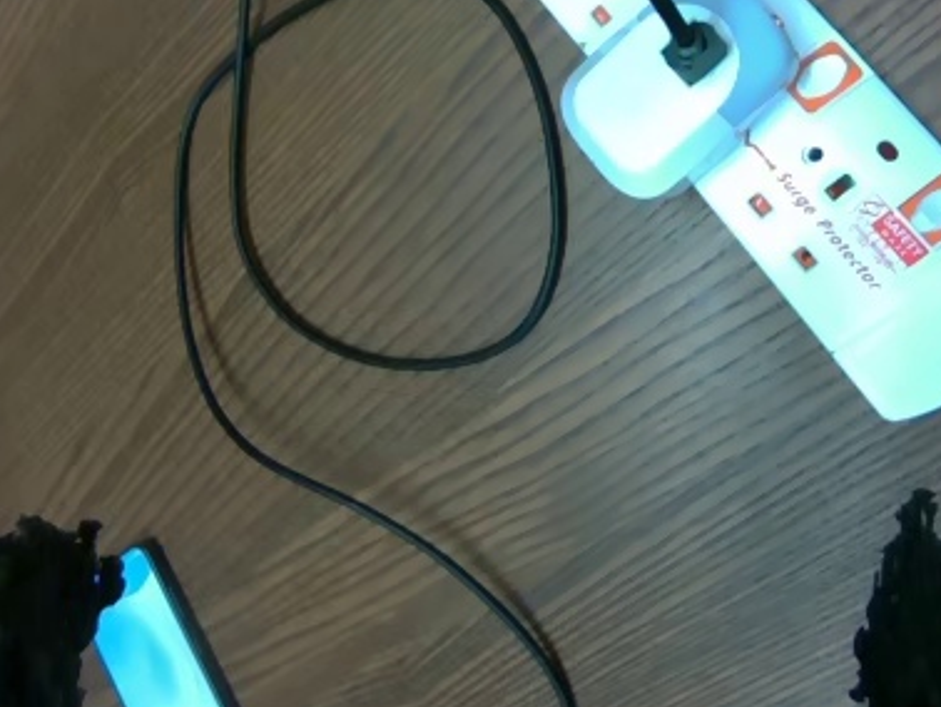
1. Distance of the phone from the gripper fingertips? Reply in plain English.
It measures 41.8 centimeters.
